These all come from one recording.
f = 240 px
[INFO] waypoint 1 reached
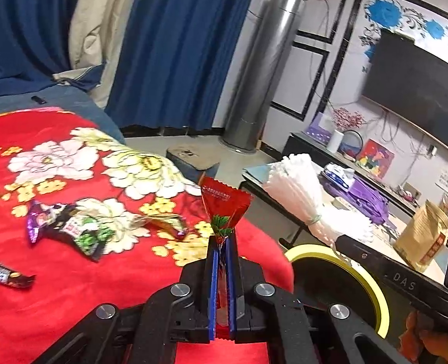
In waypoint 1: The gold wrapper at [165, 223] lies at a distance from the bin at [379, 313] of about 456 millimeters.
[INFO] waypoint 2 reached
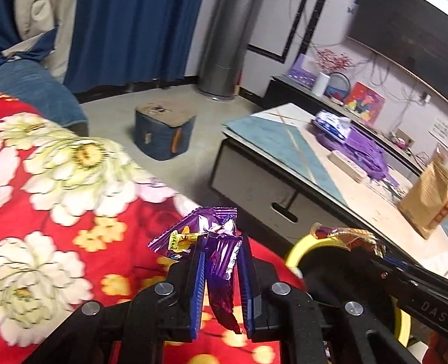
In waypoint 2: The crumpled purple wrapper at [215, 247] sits 109 millimeters from the camera.
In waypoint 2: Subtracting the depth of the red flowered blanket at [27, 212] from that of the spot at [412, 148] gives 1424 millimeters.
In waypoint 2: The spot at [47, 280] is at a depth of 144 millimeters.
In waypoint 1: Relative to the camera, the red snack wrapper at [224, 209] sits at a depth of 113 millimeters.
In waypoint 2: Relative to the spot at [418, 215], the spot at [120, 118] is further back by 854 millimeters.
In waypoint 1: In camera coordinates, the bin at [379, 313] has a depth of 355 millimeters.
